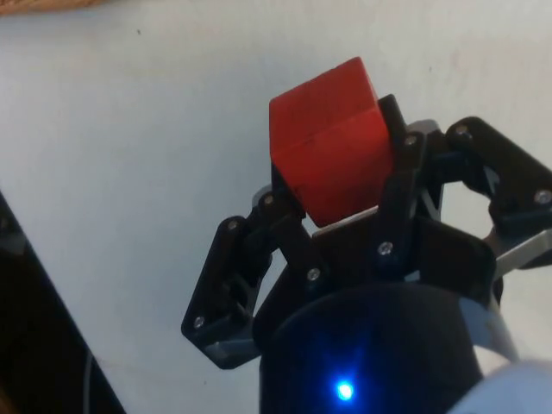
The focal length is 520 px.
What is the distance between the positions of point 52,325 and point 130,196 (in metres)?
0.56

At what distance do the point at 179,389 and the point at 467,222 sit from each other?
399 mm

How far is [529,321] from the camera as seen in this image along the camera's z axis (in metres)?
0.51

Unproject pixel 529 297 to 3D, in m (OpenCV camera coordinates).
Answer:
(0.236, 0.077, 0.496)

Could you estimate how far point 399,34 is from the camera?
1.194ft

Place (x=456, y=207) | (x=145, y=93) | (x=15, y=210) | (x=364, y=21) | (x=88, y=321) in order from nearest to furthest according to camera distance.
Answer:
1. (x=364, y=21)
2. (x=145, y=93)
3. (x=456, y=207)
4. (x=15, y=210)
5. (x=88, y=321)

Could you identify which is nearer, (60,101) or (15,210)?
(60,101)

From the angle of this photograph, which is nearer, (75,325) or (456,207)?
(456,207)

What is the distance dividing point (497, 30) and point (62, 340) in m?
0.86

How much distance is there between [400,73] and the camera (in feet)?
1.25

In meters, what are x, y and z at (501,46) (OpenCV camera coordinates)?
(0.153, -0.116, 0.362)

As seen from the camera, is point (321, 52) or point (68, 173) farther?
point (68, 173)

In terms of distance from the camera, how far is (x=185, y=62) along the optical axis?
0.39 m

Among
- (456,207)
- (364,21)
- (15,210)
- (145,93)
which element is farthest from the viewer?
(15,210)

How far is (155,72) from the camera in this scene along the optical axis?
15.73 inches

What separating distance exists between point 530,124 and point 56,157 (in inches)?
15.18

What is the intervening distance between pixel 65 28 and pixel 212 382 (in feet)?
1.38

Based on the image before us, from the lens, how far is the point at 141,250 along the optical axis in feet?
1.68

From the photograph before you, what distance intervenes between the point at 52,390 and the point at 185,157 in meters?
0.79

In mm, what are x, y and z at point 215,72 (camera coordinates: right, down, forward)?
(-47, -108, 394)

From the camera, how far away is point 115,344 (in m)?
0.60

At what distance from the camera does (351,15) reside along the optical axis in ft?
1.18

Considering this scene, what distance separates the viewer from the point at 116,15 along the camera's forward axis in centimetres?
37.7
